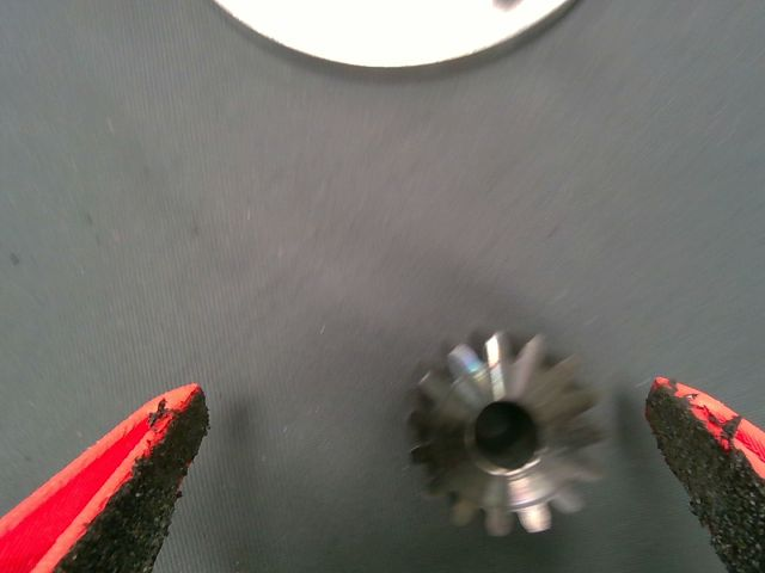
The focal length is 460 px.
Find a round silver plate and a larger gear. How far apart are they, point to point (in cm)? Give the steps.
Round silver plate: at (389, 32), depth ≈ 11.8 cm
Larger gear: at (503, 430), depth ≈ 10.5 cm
Offset across the image ≈ 10.2 cm
Depth offset = 11.8 - 10.5 = 1.3 cm
Straight-line distance = sqrt(offset across the image^2 + depth offset^2) = sqrt(10.2^2 + 1.3^2) = 10.3 cm
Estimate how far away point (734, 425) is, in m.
0.076
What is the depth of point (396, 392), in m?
0.121
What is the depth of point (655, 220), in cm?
12.0
